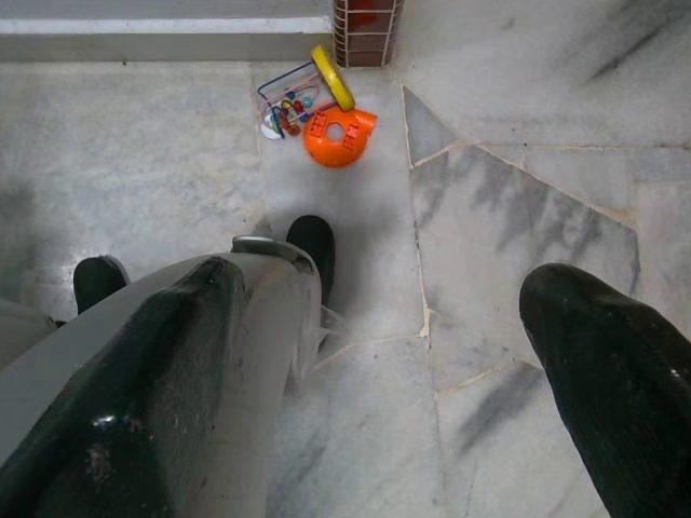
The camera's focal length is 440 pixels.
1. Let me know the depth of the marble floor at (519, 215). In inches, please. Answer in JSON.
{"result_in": 25.2}
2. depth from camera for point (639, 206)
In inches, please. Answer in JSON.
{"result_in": 25.4}
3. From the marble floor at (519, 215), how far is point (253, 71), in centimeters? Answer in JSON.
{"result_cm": 43.9}
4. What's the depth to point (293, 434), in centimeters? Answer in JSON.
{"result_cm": 64.7}
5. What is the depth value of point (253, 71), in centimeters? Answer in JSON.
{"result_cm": 62.2}
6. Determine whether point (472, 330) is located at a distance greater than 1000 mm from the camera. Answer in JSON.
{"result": false}
